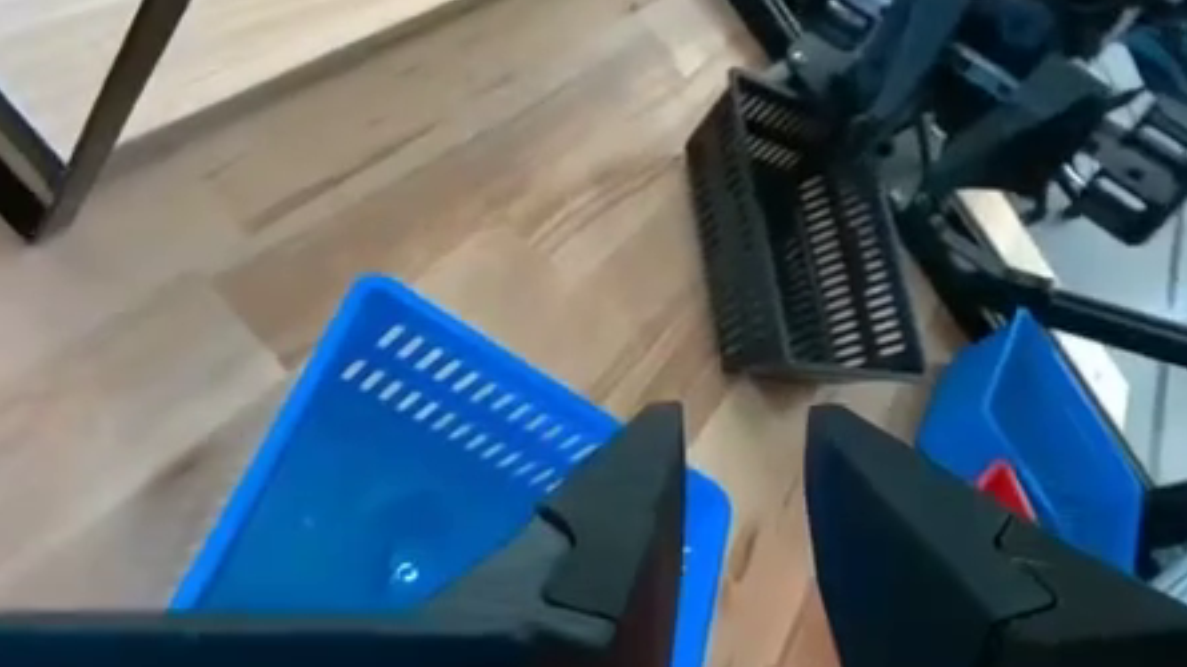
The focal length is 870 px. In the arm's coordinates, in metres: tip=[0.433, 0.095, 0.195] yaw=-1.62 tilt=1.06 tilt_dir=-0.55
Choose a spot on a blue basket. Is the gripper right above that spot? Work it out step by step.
Blue basket: pixel (398, 473)
Where the gripper would land: (240, 640)
Gap right in the picture ~ 0.037 m
Gap up in the picture ~ 0.058 m
Picture right, in the arm's axes = (cos(yaw), sin(yaw)) = (cos(-1.62), sin(-1.62)) = (-0.049, -0.999)
Picture up, in the arm's axes = (-sin(yaw), cos(yaw)) = (0.999, -0.049)
Move = gap right * picture right + gap up * picture up = 0.037 * (-0.049, -0.999) + 0.058 * (0.999, -0.049) = (0.056, -0.040) m
New position = tip + move = (0.433, 0.095) + (0.056, -0.040) = (0.489, 0.055) m
Length of the move = sqrt(0.056**2 + (-0.040)**2) = 0.069 m
Lined up (within 0.02 m)? 0.069 >= 0.02, so no
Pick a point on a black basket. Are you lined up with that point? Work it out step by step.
Black basket: pixel (809, 276)
Where the gripper would land: (240, 640)
Gap right in the picture ~ 0.257 m
Gap up in the picture ~ 0.221 m
Picture right, in the arm's axes = (cos(yaw), sin(yaw)) = (cos(-1.62), sin(-1.62)) = (-0.049, -0.999)
Picture up, in the arm's axes = (-sin(yaw), cos(yaw)) = (0.999, -0.049)
Move = gap right * picture right + gap up * picture up = 0.257 * (-0.049, -0.999) + 0.221 * (0.999, -0.049) = (0.208, -0.268) m
New position = tip + move = (0.433, 0.095) + (0.208, -0.268) = (0.641, -0.173) m
Length of the move = sqrt(0.208**2 + (-0.268)**2) = 0.339 m
Lined up (within 0.02 m)? 0.339 >= 0.02, so no
